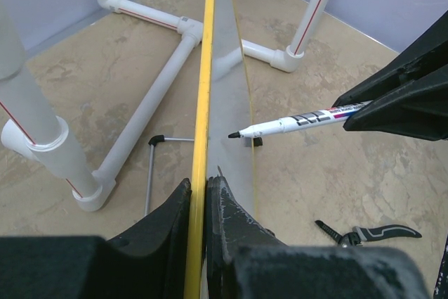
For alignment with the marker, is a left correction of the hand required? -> no
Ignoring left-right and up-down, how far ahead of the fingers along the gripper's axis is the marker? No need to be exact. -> around 5 centimeters
